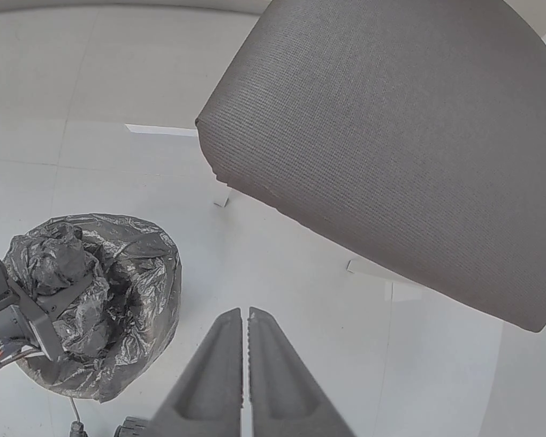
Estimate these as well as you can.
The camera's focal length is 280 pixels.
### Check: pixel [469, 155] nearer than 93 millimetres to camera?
No.

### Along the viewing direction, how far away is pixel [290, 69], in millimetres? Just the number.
151

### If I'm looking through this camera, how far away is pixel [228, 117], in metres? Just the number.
0.15

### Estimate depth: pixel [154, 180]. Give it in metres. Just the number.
0.55

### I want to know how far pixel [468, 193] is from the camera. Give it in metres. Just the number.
0.17

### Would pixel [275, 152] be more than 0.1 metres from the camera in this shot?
Yes.

